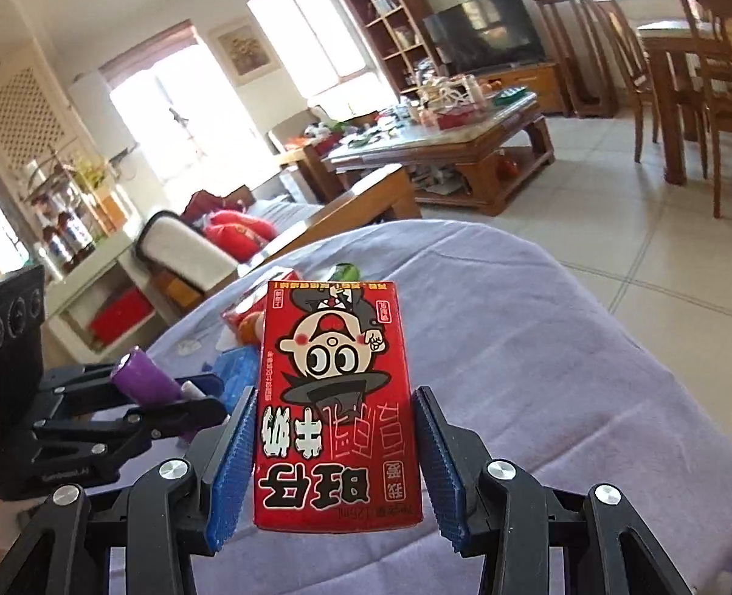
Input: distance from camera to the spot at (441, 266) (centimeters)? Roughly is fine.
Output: It's roughly 33 cm from the lens.
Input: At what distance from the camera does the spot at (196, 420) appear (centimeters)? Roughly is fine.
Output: Approximately 15 cm.
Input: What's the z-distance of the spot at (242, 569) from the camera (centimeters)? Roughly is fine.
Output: Somewhere near 16 cm.
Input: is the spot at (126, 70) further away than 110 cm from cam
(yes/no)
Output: Yes.
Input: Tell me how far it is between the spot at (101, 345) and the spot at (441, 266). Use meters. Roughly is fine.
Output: The distance is about 1.26 m.
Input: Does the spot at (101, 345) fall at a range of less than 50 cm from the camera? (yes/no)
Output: No.
